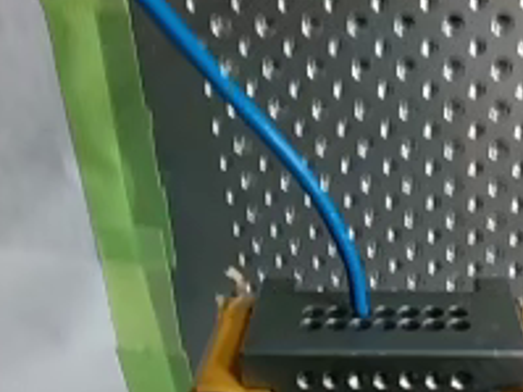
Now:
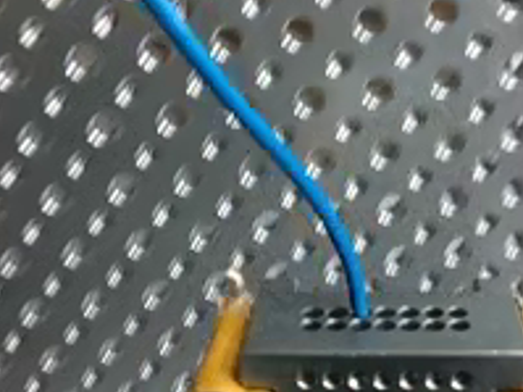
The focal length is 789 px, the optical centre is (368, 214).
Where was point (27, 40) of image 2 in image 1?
[470, 237]
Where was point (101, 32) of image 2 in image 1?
[512, 240]
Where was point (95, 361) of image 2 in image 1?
out of view
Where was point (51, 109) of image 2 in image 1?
[469, 269]
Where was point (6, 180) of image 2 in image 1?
hidden
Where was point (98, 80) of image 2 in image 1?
[502, 261]
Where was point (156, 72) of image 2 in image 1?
out of view
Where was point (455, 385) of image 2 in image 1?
moved
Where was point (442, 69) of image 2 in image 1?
out of view
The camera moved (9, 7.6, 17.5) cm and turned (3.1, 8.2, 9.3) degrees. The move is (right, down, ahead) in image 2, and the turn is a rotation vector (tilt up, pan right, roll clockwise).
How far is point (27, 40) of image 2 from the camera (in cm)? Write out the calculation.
In image 1: (470, 237)
Lens distortion: small
Corrected for the turn = (470, 237) rotated by (-3.1, -8.2, -9.3) degrees = (363, 272)
Parallax in x = 363 − 27 = 336 px
Pixels from centre = 363 − 368 = -5 px
Depth = (focal length × move right − pixels from centre × move ahead) ÷ parallax = (789 × 9 − (-5) × 17.5) ÷ 336 = (7101 − (-87.5)) ÷ 336 = 7188.5 ÷ 336 = 21.4 cm
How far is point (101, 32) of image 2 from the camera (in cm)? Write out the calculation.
In image 1: (512, 240)
Lens distortion: small
Corrected for the turn = (512, 240) rotated by (-3.1, -8.2, -9.3) degrees = (404, 268)
Parallax in x = 404 − 101 = 303 px
Pixels from centre = 404 − 368 = 36 px
Depth = (focal length × move right − pixels from centre × move ahead) ÷ parallax = (789 × 9 − 36 × 17.5) ÷ 303 = (7101 − 630) ÷ 303 = 6471 ÷ 303 = 21.4 cm
